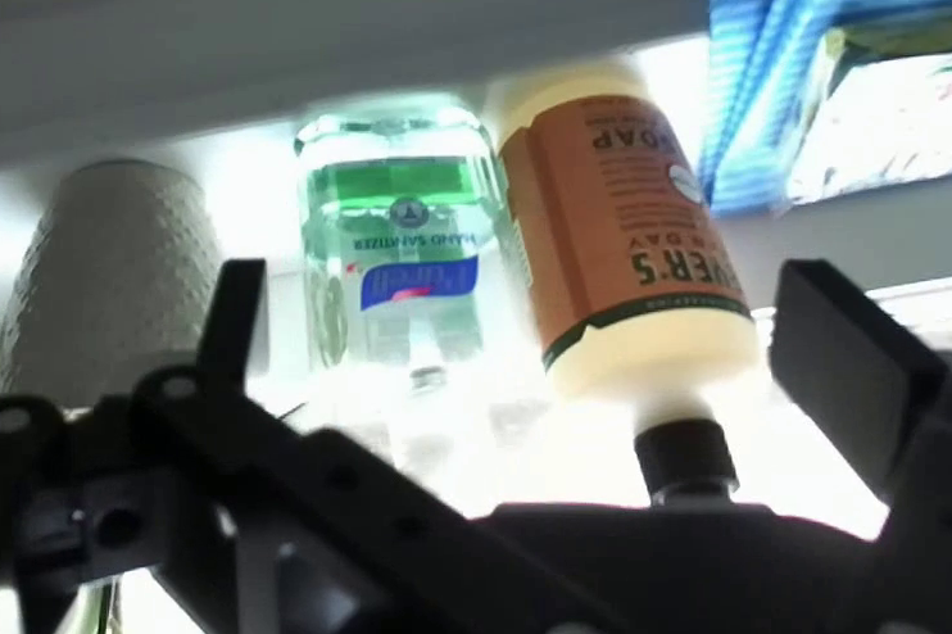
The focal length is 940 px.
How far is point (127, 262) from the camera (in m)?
0.31
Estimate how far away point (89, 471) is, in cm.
11.0
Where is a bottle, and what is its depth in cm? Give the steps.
Pixel: (628, 268)
Opposite edges: (528, 278), (716, 232)
Apparent size = sqrt((716 - 528)^2 + (278 - 232)^2) = 194 px
Actual size: about 5.9 cm
Distance from the camera = focal length * actual size / apparent size = 940 * 5.9 / 194 = 28.6 cm
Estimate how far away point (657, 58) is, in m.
0.33
